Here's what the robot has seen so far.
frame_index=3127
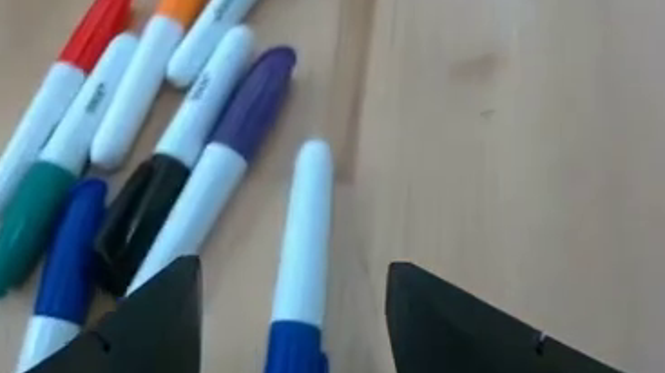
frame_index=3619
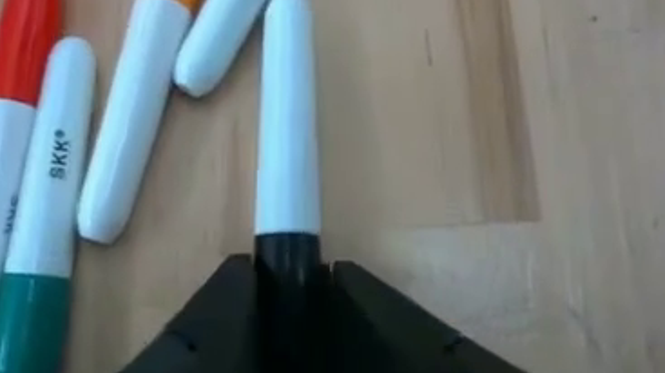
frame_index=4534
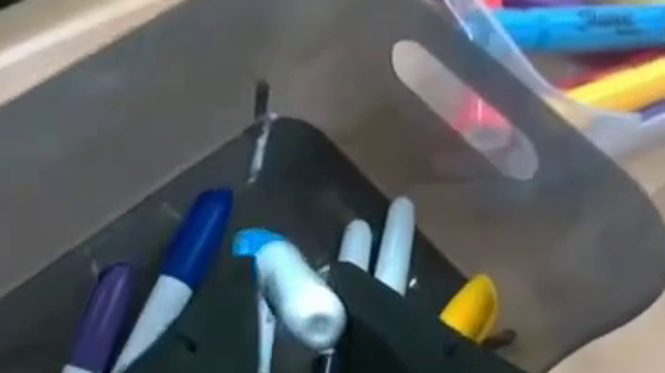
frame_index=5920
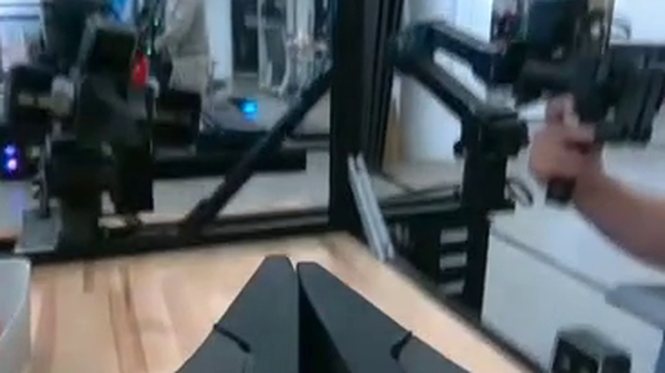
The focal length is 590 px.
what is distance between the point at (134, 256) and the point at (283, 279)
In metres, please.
Approximately 0.52 metres.
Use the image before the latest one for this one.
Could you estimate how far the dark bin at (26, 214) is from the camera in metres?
Approximately 0.18 metres.
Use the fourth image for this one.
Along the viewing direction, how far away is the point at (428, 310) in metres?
Approximately 0.50 metres.
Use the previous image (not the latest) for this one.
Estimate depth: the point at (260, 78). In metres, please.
Approximately 0.22 metres.
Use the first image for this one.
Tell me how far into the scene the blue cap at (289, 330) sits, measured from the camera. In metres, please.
Approximately 0.13 metres.
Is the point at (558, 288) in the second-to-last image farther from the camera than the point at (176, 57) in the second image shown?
Yes.
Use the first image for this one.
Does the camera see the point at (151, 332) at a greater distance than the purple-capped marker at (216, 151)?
No.
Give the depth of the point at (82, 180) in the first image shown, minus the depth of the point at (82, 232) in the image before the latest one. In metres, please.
-0.04 metres.
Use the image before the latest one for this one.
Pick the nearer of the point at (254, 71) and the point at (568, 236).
The point at (568, 236).
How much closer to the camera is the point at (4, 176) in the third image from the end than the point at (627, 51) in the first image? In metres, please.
0.07 metres.
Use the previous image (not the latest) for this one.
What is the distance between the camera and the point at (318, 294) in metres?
Approximately 0.09 metres.
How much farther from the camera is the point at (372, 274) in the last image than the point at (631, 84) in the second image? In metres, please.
0.43 metres.
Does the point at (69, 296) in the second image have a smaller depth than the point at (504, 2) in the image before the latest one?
Yes.
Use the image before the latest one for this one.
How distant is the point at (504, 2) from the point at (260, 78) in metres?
Approximately 0.11 metres.
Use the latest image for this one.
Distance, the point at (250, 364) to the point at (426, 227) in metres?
Approximately 0.66 metres.
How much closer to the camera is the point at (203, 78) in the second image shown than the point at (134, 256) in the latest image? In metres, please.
0.46 metres.
